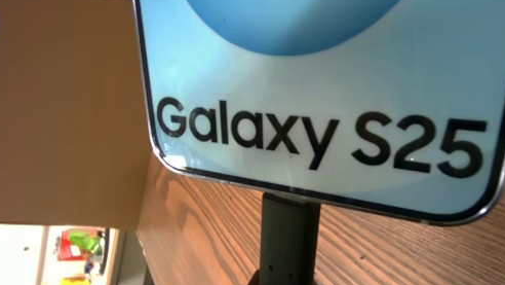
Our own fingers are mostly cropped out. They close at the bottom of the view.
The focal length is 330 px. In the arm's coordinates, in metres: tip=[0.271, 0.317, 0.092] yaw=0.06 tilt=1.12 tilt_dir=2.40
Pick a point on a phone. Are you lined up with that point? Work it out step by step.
Phone: pixel (336, 84)
Going straight down, the gripper lands at: (463, 274)
Error right in the picture: about 0.047 m, ignoring height (the point only appears left of the landing spot because of the viewpoint)
Error up in the picture: about 0.034 m
Picture right, in the arm's axes = (cos(yaw), sin(yaw)) = (cos(0.06), sin(0.06)) = (0.998, 0.060)
Picture up, in the arm's axes = (-sin(yaw), cos(yaw)) = (-0.060, 0.998)
Move = error right * picture right + error up * picture up = 0.047 * (0.998, 0.060) + 0.034 * (-0.060, 0.998) = (0.045, 0.037) m
Goal = tip + move = (0.271, 0.317) + (0.045, 0.037) = (0.316, 0.354) m
Distance to move = sqrt(0.045^2 + 0.037^2) = 0.058 m
Lined up (within 0.02 m)? 0.058 >= 0.02, so no
